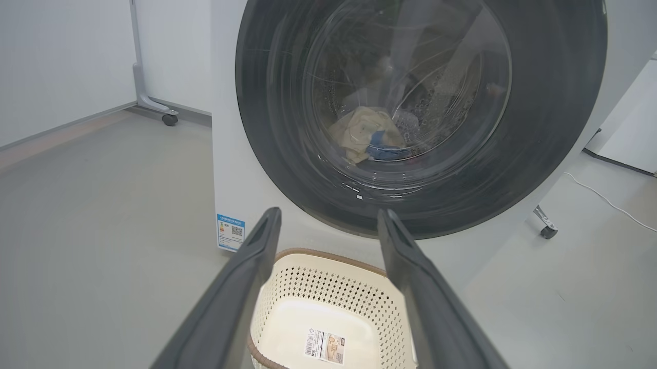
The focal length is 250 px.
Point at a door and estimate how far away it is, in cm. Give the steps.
Position in the image: (539, 128)
Opposite edges: (242, 119), (587, 119)
Size in the image = 587 − 242 = 345 px
Real size ≈ 46.1 cm
Depth = focal length × real size ÷ size in the image = 250 × 46.1 ÷ 345 = 33.4 cm
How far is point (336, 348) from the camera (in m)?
0.487
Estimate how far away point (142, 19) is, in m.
0.964
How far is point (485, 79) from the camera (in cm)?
34.7
